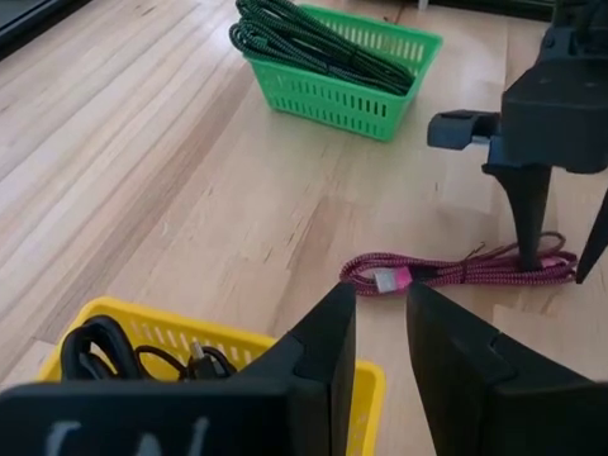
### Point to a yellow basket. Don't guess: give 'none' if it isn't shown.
<164, 328>

